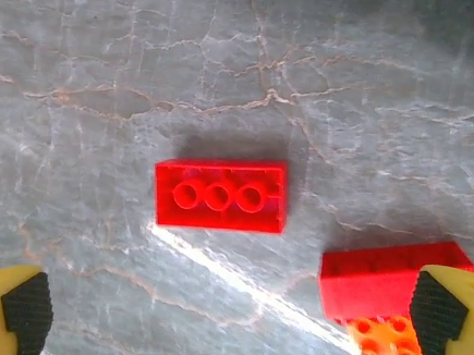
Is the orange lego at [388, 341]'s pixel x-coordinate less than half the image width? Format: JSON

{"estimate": "no"}

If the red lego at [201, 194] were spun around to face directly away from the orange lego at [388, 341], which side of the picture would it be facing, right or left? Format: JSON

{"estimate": "left"}

